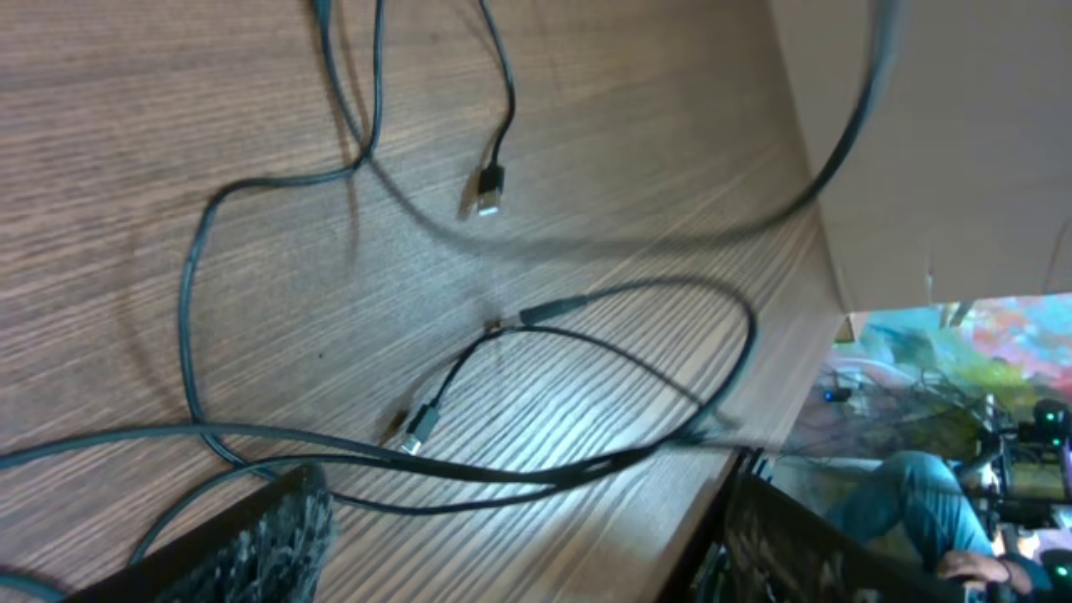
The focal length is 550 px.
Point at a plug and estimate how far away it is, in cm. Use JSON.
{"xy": [493, 175], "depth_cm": 30.9}
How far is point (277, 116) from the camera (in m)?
0.230
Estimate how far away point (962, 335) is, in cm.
203.3
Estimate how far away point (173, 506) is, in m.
0.191
